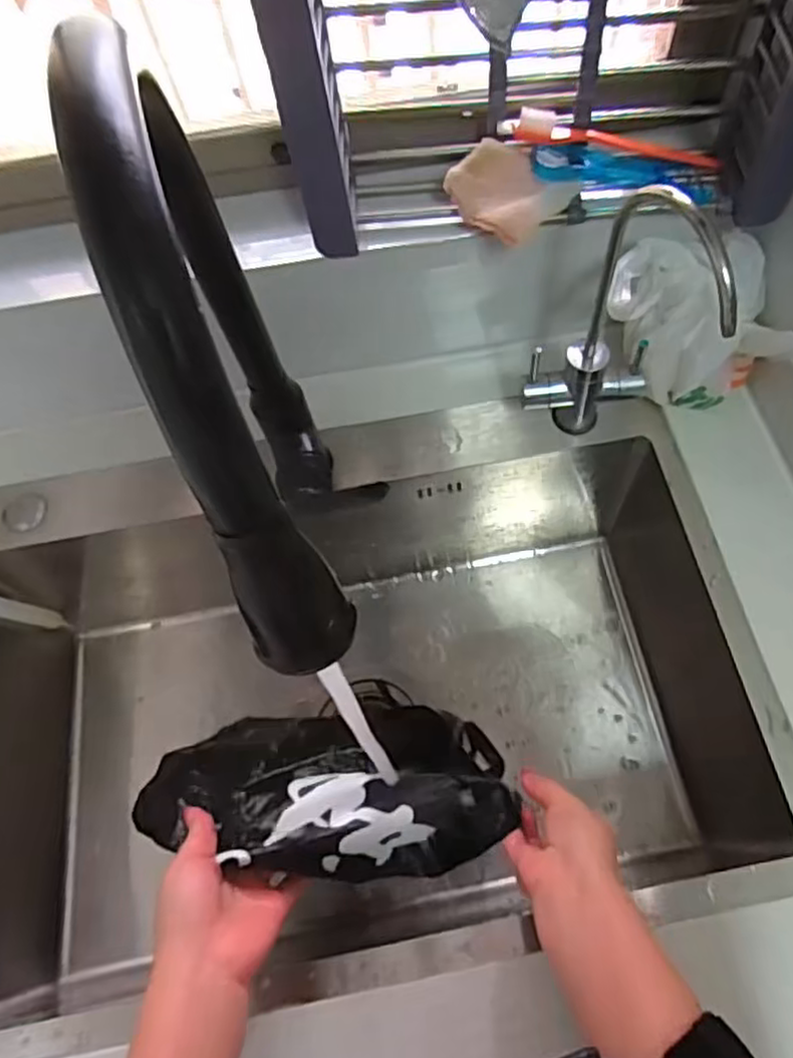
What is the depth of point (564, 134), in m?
0.498
